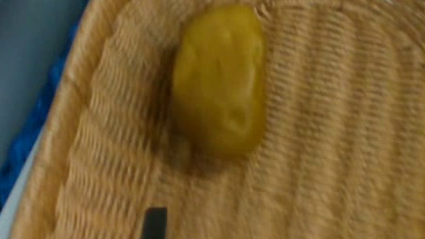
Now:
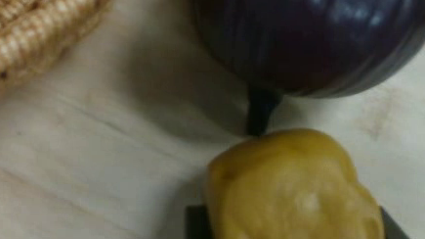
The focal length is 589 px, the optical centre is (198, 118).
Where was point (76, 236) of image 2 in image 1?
out of view
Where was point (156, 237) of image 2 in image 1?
out of view
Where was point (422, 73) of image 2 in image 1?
out of view
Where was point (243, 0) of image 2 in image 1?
out of view
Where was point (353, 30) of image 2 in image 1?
out of view
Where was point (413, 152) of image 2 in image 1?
out of view
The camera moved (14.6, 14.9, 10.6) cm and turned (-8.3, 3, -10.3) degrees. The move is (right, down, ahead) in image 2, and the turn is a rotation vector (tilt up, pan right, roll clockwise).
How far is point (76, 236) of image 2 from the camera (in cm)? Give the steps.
In image 1: out of view, so can't triangulate
Depth by eye ~ 21.9 cm
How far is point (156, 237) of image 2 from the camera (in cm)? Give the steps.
In image 1: out of view, so can't triangulate
Depth by eye ~ 21.9 cm
